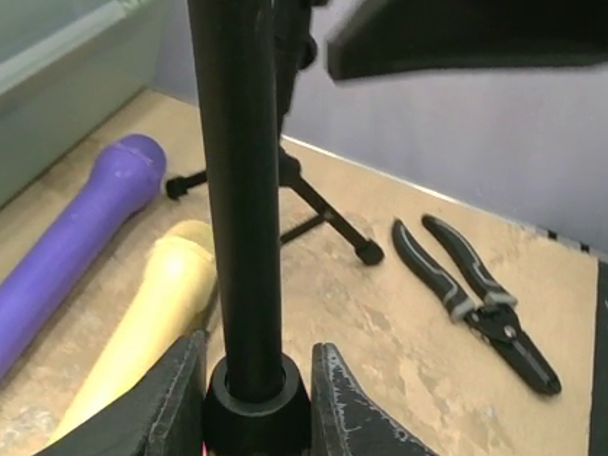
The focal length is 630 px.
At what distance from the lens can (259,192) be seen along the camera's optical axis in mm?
96

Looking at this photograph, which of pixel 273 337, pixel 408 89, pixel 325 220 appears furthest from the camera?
pixel 408 89

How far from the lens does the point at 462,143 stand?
0.583 metres

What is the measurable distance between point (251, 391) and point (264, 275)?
2.8 centimetres

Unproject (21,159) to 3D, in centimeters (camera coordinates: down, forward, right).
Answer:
(-4.7, 42.8, -19.5)

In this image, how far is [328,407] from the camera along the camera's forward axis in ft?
0.322

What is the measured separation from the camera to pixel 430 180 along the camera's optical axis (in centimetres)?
61.2

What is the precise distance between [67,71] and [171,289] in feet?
0.617

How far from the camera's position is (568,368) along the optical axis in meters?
0.417

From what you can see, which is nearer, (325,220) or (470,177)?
(325,220)

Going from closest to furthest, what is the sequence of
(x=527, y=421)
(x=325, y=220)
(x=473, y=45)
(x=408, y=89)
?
(x=473, y=45) < (x=527, y=421) < (x=325, y=220) < (x=408, y=89)

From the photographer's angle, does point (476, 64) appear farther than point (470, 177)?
No

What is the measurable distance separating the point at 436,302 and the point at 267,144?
0.369m

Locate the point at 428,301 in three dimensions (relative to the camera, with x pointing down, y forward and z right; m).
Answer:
(0.052, 0.442, 0.088)

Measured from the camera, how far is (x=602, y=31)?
6.97 inches

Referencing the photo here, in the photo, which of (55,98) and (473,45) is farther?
(55,98)

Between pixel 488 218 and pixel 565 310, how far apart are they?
107mm

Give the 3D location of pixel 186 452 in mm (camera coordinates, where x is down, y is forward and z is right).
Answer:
(37, 100, -19)

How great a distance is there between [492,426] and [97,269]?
0.870 feet

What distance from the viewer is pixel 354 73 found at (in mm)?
176

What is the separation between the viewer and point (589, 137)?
0.538 m

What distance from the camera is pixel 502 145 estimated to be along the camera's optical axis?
570 millimetres
